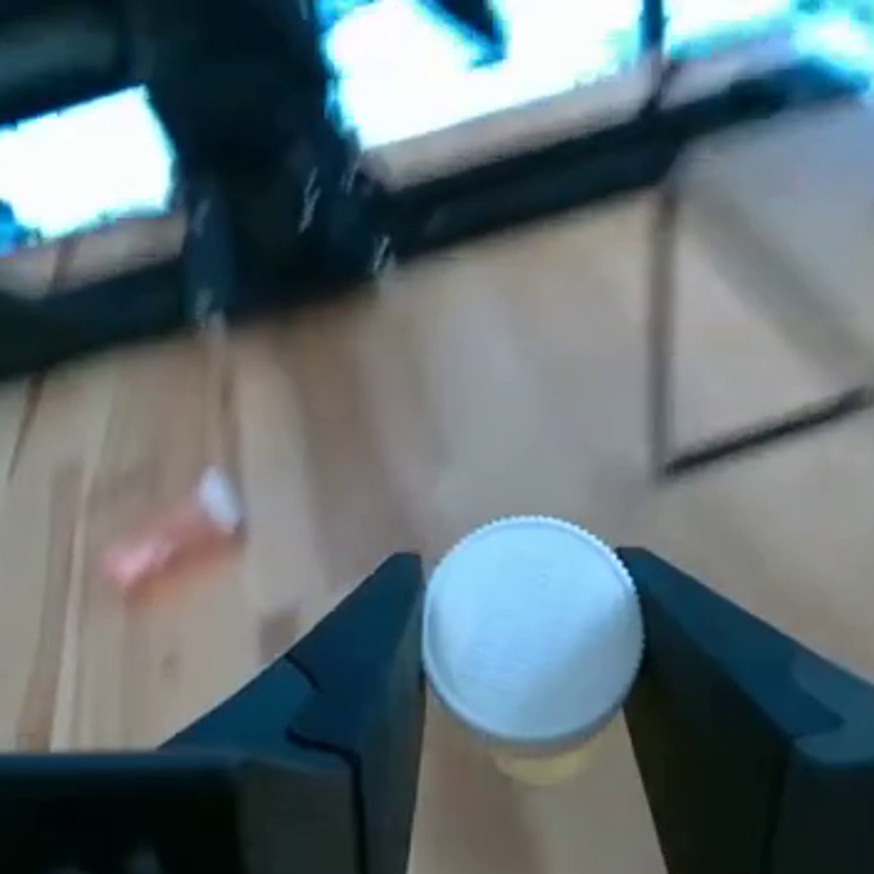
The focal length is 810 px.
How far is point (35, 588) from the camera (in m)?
0.375
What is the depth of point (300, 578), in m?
0.351
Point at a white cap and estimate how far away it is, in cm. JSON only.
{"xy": [528, 610], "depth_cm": 9.1}
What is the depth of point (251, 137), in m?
0.427
